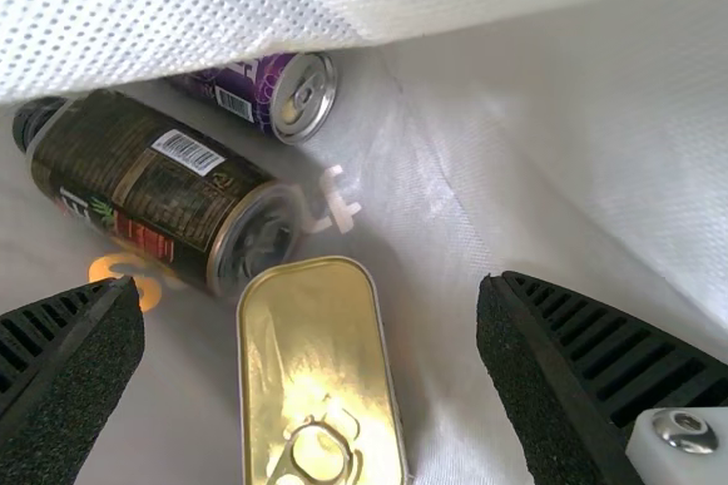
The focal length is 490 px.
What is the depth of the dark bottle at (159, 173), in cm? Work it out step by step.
Physical size ≈ 6.1 cm
Endpoints: (120, 240), (187, 127)
Size in pixels = √((187 − 120)² + (240 − 127)²) = 131 px
Depth = focal length × physical size ÷ size in pixels = 490 × 6.1 ÷ 131 = 22.8 cm
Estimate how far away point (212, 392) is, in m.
0.233
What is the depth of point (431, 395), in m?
0.215
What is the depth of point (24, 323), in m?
0.089
